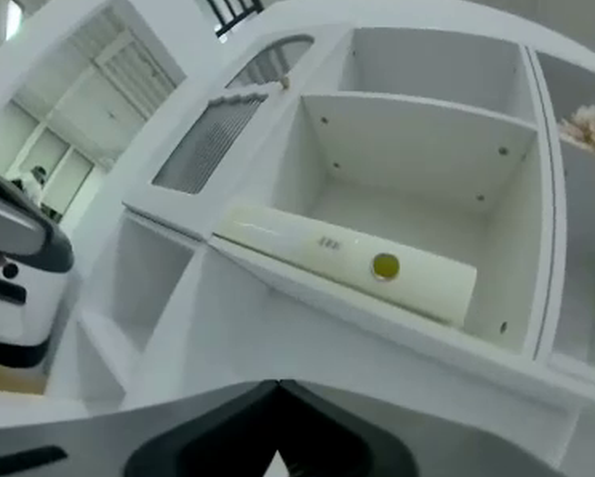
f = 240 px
<question>Need depth of the slab seen at (362, 261) from the camera.</question>
<answer>0.236 m.</answer>
<question>Need depth of pixel (336, 268) from the camera.</question>
<answer>0.245 m.</answer>
<question>Need depth of pixel (427, 135) from the camera.</question>
<answer>0.363 m.</answer>
